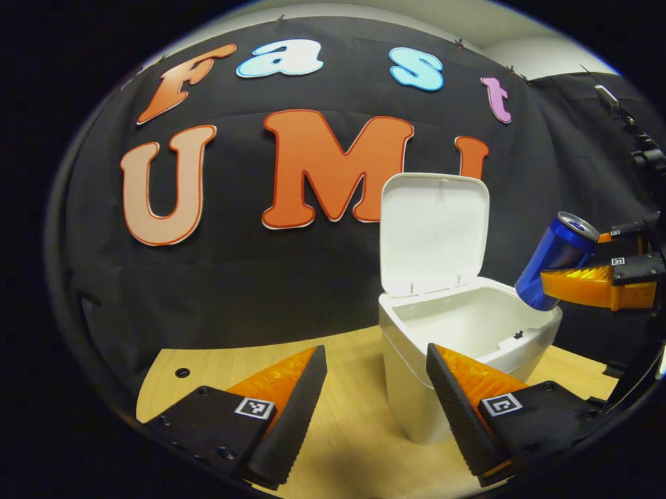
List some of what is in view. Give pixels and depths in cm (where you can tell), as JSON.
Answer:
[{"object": "white desktop garbage bin", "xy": [415, 387]}, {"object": "light wood-grain table", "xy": [358, 430]}, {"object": "hinged lid", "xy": [431, 232], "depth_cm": 30.4}]

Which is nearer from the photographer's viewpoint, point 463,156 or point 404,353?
point 404,353

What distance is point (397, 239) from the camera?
0.985 feet

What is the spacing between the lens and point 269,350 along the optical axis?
57.0 cm

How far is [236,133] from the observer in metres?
0.409

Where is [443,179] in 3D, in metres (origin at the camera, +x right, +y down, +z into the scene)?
(0.156, -0.119, 0.279)

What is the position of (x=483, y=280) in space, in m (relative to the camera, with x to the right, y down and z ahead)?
(0.259, 0.061, 0.320)

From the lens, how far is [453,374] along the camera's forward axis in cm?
9.0

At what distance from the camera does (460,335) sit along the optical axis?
1.142 ft

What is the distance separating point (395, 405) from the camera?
29.2 cm

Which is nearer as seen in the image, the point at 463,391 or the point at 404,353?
the point at 463,391

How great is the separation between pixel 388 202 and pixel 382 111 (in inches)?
14.86

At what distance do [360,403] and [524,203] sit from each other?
37.45 inches

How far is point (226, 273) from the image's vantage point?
49.9cm

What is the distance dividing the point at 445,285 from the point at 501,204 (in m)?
0.558

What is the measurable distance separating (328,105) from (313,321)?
0.636m

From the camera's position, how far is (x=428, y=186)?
0.282 m

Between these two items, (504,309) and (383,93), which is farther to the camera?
(383,93)
